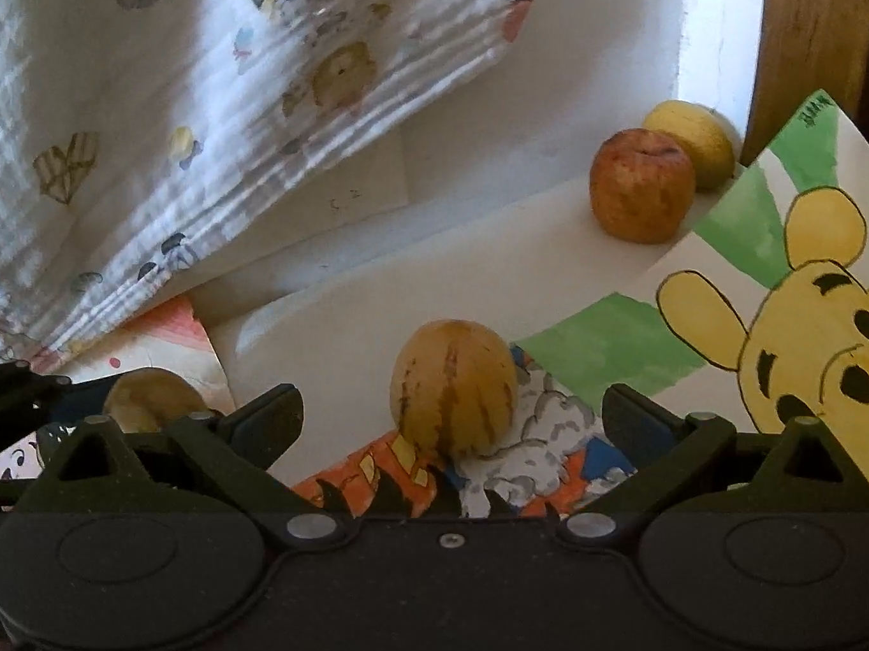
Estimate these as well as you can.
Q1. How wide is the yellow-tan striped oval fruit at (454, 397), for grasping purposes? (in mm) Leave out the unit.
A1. 46

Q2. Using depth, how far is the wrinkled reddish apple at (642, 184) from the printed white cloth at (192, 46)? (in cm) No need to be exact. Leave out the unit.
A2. 22

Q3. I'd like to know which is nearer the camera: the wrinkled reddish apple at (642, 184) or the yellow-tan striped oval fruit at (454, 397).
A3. yellow-tan striped oval fruit

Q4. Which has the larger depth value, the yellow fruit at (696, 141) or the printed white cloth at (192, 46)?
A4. yellow fruit

